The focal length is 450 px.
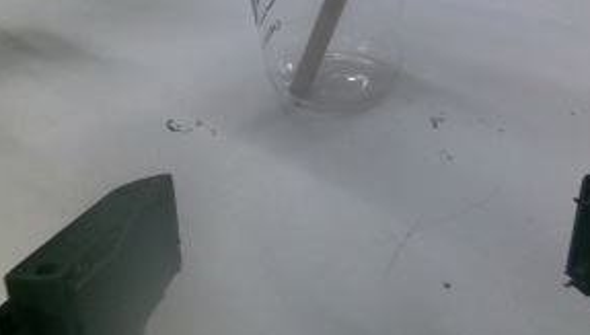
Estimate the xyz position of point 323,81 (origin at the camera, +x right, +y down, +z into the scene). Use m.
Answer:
(0.014, -0.042, 0.216)

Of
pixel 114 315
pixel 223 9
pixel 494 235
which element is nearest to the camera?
pixel 114 315

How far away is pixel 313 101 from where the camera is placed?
227 millimetres

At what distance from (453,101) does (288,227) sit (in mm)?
110

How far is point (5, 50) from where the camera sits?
1.073ft

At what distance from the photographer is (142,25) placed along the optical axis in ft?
1.093

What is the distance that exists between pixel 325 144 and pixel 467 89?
84 millimetres

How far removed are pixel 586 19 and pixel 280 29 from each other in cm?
20.6

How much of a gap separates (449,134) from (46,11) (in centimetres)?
33.9

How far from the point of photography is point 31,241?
0.188 meters

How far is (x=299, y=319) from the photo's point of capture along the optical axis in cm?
14.6

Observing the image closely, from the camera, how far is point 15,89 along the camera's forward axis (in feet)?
0.934

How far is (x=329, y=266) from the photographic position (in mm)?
160

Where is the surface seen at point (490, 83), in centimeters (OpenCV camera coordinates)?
(10.4, -4.5, 22.9)

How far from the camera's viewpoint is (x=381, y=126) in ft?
0.701

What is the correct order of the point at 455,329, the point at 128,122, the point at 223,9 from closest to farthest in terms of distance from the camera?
the point at 455,329
the point at 128,122
the point at 223,9

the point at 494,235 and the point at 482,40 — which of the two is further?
the point at 482,40

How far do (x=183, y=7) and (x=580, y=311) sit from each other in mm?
327

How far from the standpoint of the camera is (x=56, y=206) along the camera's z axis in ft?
0.662

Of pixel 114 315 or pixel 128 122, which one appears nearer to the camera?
pixel 114 315

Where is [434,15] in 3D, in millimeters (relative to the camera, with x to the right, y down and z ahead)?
(95, -103, 295)

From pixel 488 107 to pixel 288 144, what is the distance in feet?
0.328

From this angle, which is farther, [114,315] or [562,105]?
[562,105]
